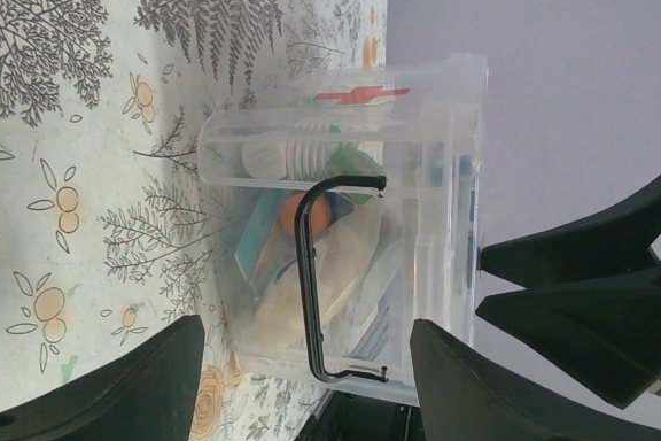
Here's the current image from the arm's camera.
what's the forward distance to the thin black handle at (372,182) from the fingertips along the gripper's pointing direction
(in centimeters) 8.0 cm
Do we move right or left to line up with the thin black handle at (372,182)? right
